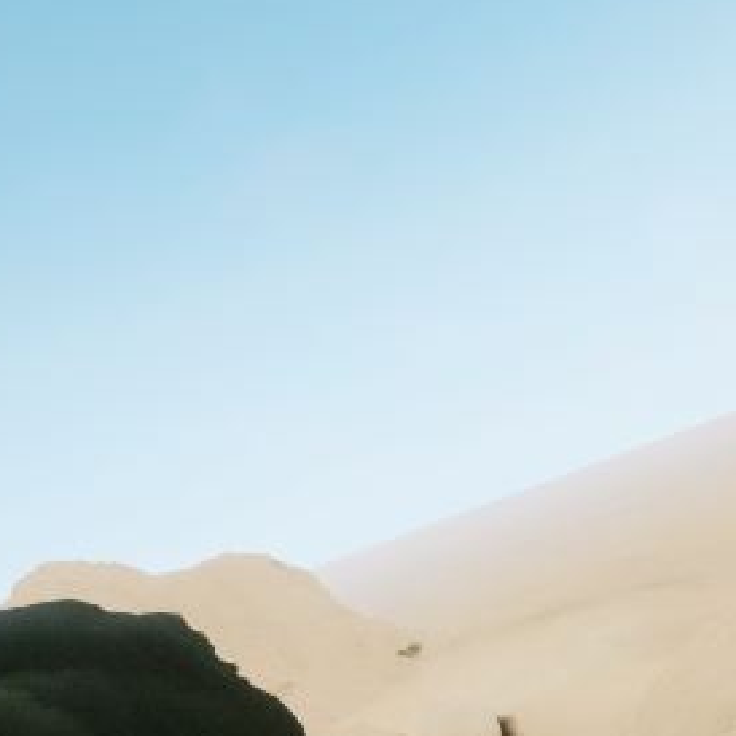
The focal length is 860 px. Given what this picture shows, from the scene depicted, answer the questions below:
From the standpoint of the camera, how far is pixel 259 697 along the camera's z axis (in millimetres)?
39965

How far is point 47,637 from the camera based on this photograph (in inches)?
1504

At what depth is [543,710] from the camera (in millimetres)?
72026

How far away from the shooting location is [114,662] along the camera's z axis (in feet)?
124

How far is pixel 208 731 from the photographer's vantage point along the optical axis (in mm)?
34978

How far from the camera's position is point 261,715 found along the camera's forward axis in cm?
3904

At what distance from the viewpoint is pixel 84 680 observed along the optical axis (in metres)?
35.1

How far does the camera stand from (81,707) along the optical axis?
109 feet

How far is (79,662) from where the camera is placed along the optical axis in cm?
3750
